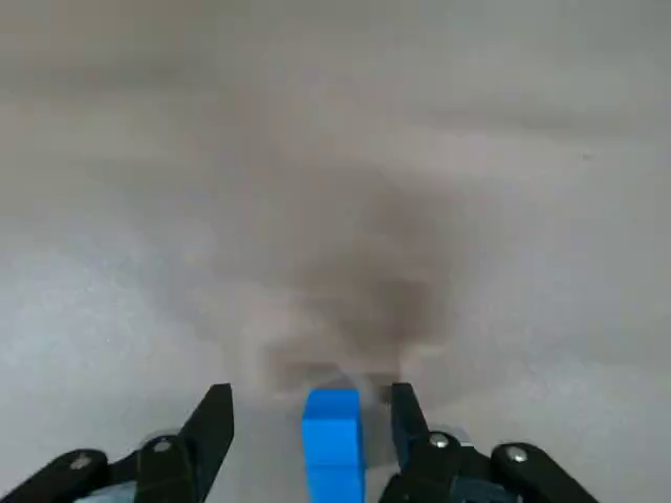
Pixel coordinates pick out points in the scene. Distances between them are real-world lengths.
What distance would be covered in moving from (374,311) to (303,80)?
85 millimetres

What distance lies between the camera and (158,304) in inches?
6.33

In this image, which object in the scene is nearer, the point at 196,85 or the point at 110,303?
the point at 196,85

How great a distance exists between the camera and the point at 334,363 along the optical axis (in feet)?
0.516

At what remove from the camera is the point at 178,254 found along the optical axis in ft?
0.508

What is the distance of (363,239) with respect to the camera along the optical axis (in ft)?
0.475

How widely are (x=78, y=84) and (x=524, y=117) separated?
0.155 metres

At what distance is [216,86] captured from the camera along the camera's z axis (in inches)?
5.47

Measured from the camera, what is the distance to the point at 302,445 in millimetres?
168

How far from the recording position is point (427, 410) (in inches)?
6.18

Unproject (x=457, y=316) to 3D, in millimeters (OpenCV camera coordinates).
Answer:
(44, 23, 147)

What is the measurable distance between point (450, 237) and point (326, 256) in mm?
44

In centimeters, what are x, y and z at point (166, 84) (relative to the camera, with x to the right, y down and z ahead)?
(-6.0, -5.9, 14.1)

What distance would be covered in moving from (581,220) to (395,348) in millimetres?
78

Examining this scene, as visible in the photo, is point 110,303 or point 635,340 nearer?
point 635,340

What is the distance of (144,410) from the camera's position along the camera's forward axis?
0.568ft

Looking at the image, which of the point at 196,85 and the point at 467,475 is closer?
the point at 467,475
